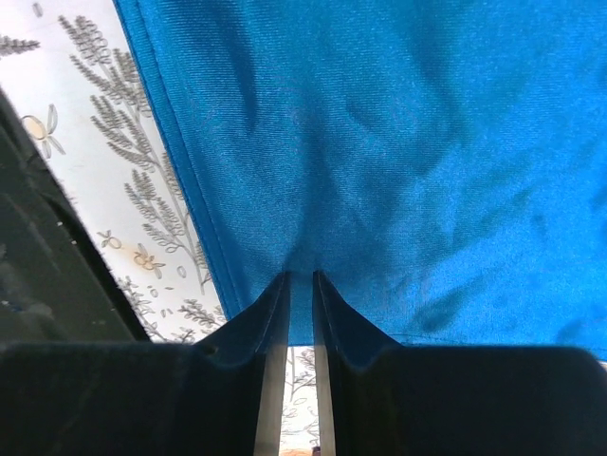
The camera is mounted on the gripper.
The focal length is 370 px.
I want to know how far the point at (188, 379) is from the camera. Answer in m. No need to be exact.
Around 0.04 meters
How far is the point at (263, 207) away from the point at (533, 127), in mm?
Around 88 millimeters
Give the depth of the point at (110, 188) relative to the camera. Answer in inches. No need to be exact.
Around 6 inches
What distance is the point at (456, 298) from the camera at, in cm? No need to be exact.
Around 15 centimeters
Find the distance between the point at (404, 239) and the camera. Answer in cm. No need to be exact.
Around 14 centimeters
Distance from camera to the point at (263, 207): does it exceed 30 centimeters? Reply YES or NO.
NO
